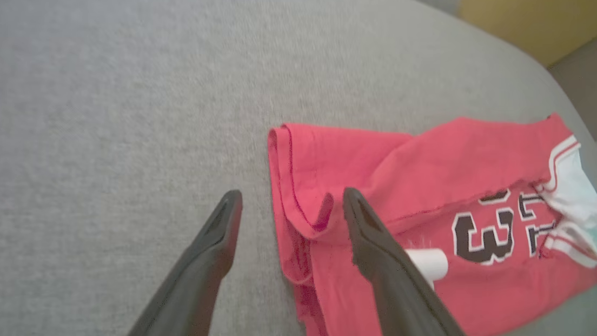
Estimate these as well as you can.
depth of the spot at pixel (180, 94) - 16.0 cm
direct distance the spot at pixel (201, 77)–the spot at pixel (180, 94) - 2.0 cm
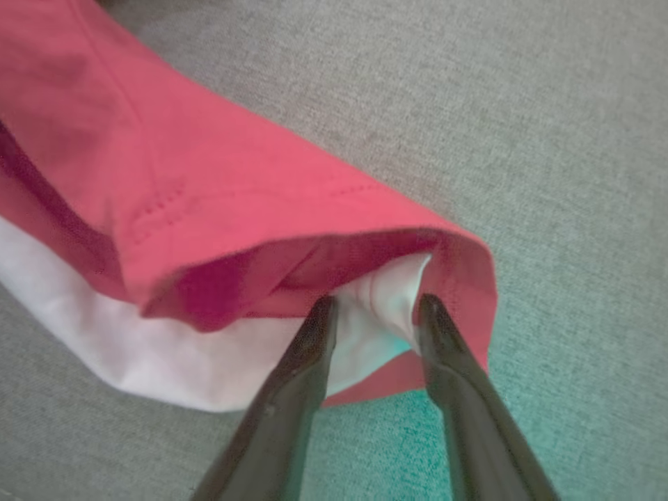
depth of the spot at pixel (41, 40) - 8.5 cm
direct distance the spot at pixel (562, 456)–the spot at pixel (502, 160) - 10.3 cm
